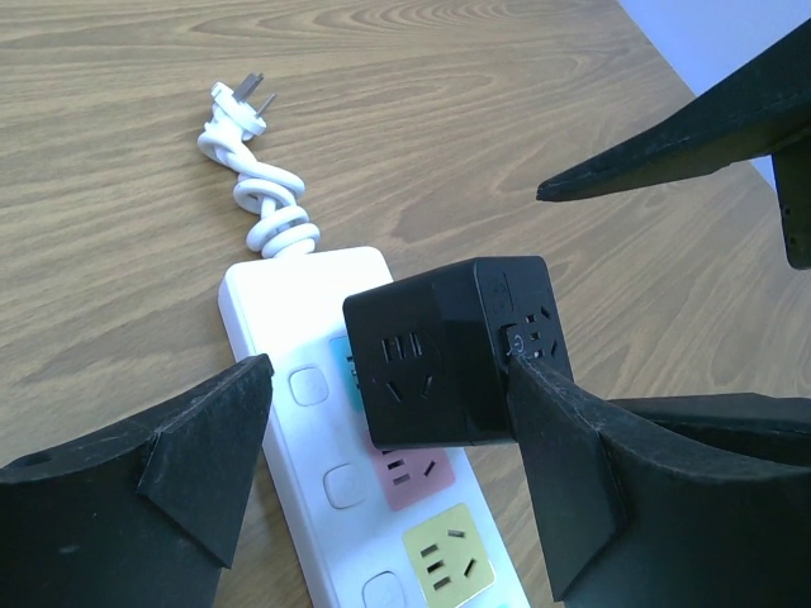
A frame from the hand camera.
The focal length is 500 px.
<question>How far are the gripper fingertips from the black cube adapter near (435, 336) in centimeters? Round it. Number only.</question>
<answer>2</answer>
<question>How far into the scene is the white power strip near (393, 528), counting from the camera in centimeters? Round it. Number only.</question>
<answer>19</answer>
